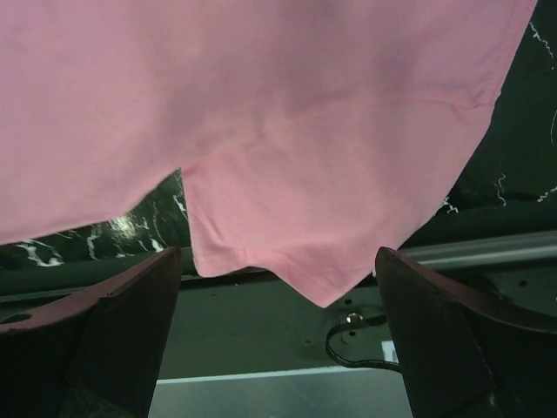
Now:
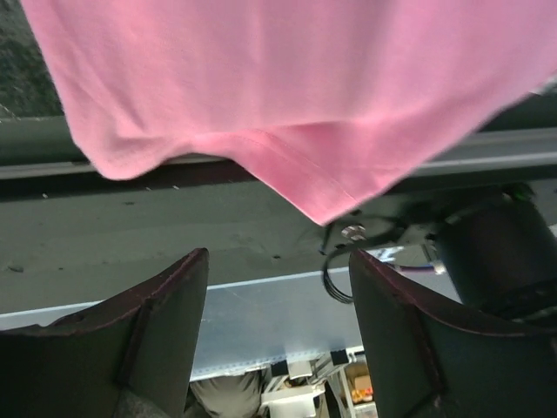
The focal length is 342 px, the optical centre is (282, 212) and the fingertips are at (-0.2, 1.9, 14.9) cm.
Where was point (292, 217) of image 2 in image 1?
[311, 307]
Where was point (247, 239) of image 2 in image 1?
[286, 326]
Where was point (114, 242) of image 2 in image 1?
[206, 323]
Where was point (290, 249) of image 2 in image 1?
[316, 335]
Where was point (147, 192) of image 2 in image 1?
[223, 288]
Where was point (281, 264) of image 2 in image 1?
[313, 350]
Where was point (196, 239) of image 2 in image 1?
[253, 323]
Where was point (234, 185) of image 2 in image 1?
[271, 284]
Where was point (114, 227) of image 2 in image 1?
[206, 311]
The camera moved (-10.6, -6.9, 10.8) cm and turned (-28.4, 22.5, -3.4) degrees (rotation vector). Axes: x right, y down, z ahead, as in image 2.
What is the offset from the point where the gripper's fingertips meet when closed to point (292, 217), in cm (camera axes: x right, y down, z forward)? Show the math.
Same point in image 1: (311, 307)
Lens distortion: small
With the camera's turn undone = (311, 307) rotated by (28.4, -22.5, 3.4) degrees = (170, 129)
Disparity in x = 170 - 292 = -122 px
Pixels from centre = 170 - 282 = -112 px
Depth = (focal length · move right - pixels from centre · move ahead) / disparity = (342 · (-10.6) - (-112) · 10.8) / (-122) = (-3625.2 - (-1209.6)) / (-122) = -2415.6 / (-122) = 19.8 cm
Right of the camera = (x - centre x) · depth / focal length = (292 - 282) · 19.8 / 342 = 0.6 cm
Down from the camera = (y - centre y) · depth / focal length = (217 - 212) · 19.8 / 342 = 0.3 cm
From the fingertips = (right, down, depth) - fingertips = (0.6, 0.3, 19.8) - (-0.2, 1.9, 14.9) = (0.8, -1.6, 4.9) cm
Between the fingers? no
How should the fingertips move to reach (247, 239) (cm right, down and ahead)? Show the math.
Same point in image 1: (286, 326)
Lens distortion: small
With the camera's turn undone = (286, 326) rotated by (28.4, -22.5, 3.4) degrees = (143, 147)
Disparity in x = 143 - 247 = -104 px
Pixels from centre = 143 - 282 = -139 px
Depth = (focal length · move right - pixels from centre · move ahead) / disparity = (342 · (-10.6) - (-139) · 10.8) / (-104) = (-3625.2 - (-1501.2)) / (-104) = -2124 / (-104) = 20.4 cm
Right of the camera = (x - centre x) · depth / focal length = (247 - 282) · 20.4 / 342 = -2.1 cm
Down from the camera = (y - centre y) · depth / focal length = (239 - 212) · 20.4 / 342 = 1.6 cm
From the fingertips = (right, down, depth) - fingertips = (-2.1, 1.6, 20.4) - (-0.2, 1.9, 14.9) = (-1.9, -0.3, 5.5) cm
Between the fingers? no
